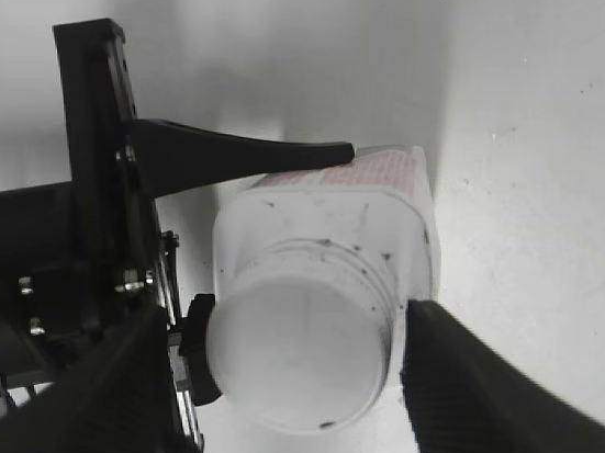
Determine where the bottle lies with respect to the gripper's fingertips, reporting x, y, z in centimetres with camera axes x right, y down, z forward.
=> (0.9, -2.0, 0.4)
